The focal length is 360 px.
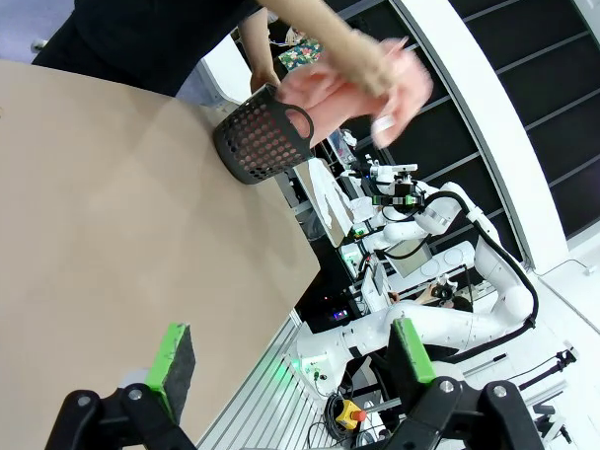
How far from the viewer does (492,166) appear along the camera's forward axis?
3.856 meters

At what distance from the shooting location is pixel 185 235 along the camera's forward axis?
596mm

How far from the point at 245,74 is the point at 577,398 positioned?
3.136 metres

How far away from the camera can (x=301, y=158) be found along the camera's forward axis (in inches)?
34.94

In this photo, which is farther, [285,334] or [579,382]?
[579,382]

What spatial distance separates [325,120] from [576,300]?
371.1 centimetres

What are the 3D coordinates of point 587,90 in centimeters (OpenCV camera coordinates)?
(363.0, -171.0, 322.0)

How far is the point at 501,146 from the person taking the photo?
3723mm

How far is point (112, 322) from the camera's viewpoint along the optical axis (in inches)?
14.83

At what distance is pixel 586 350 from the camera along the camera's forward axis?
7.373ft

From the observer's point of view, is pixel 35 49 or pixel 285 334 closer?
pixel 285 334

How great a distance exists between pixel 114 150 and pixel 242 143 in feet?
1.255

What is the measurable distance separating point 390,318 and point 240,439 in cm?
54.0

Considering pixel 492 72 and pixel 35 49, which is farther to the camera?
pixel 492 72

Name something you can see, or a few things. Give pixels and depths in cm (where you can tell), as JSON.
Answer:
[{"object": "towel", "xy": [346, 86]}, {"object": "basket", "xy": [260, 140], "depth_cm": 83.9}]

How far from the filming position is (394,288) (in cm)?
324.9

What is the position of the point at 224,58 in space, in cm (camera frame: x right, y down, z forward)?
(-30.6, -68.1, 133.6)

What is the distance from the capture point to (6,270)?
0.888ft
